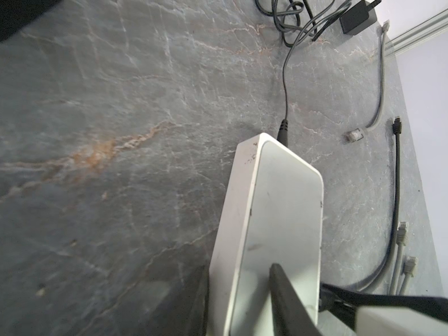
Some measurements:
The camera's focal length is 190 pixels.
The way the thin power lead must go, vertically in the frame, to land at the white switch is down.
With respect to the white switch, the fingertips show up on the left side of the frame.
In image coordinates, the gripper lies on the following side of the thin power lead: left.
